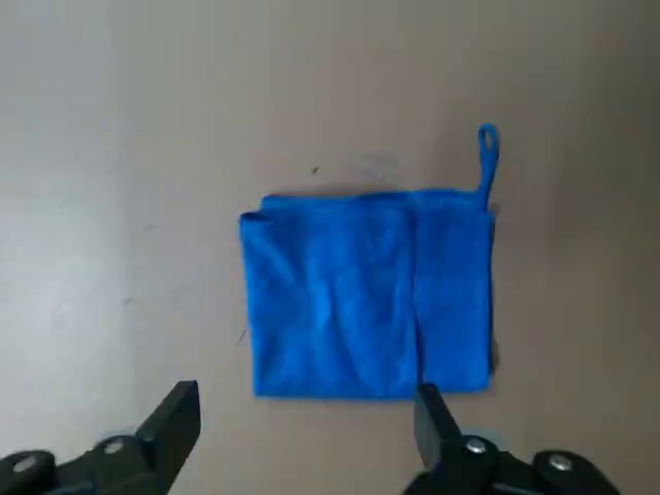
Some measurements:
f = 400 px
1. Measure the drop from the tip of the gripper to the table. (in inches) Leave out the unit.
5.2
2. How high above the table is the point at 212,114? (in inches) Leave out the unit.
0.0
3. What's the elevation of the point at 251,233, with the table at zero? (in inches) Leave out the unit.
0.7
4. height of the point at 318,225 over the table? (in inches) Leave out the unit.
0.6
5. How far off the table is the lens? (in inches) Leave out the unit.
10.9
